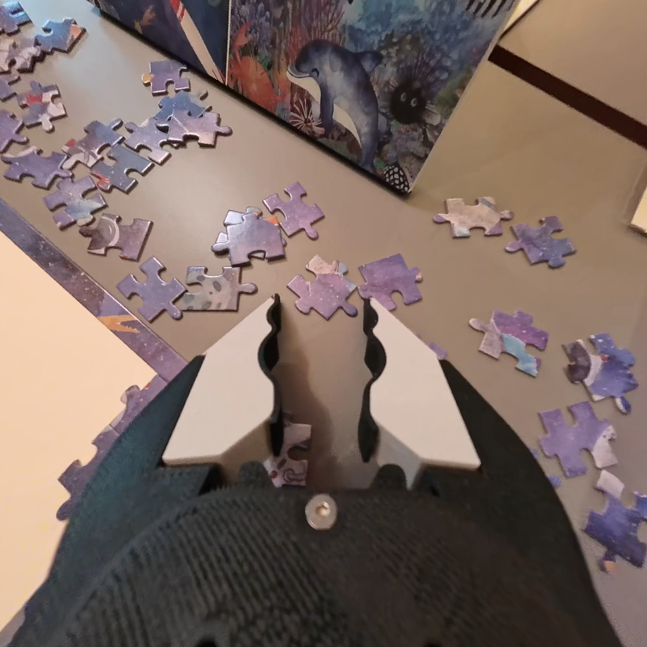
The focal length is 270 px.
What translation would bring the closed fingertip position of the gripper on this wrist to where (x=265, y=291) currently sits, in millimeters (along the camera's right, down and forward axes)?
(-34, -4, 6)

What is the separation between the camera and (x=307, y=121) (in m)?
0.178

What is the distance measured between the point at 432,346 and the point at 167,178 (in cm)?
19.7

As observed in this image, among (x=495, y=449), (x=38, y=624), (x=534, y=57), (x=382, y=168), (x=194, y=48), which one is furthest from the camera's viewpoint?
(x=534, y=57)

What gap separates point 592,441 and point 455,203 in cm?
15.0

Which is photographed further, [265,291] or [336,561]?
[265,291]

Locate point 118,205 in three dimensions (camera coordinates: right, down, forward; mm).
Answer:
(-131, -75, 173)

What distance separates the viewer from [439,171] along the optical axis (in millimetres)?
182

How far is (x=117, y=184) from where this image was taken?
0.175 meters

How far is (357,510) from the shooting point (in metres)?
0.050

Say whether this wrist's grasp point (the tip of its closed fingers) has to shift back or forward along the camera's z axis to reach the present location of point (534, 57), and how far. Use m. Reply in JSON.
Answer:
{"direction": "forward", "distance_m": 0.058}

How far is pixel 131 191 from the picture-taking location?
0.575ft

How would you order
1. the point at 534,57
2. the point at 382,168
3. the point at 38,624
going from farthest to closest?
the point at 534,57 → the point at 382,168 → the point at 38,624

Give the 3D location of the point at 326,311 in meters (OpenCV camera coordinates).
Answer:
(0.001, -0.007, 0.154)

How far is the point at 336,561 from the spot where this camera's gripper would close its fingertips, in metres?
0.121

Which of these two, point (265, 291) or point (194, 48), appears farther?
point (194, 48)

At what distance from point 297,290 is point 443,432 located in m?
0.110

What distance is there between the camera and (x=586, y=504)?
0.427 feet

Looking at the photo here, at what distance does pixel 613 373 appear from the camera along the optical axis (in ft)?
0.477

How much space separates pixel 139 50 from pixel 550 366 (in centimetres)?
35.8

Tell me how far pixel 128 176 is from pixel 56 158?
50 millimetres

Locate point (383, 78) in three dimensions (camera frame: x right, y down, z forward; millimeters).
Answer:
(32, -131, 146)

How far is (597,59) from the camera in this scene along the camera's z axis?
21.1cm

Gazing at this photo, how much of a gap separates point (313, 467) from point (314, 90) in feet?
0.711

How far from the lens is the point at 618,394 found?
14.3 centimetres

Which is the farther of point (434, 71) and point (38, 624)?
point (434, 71)

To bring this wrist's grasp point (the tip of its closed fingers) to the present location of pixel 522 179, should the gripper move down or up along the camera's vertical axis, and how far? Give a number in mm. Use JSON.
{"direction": "up", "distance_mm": 81}
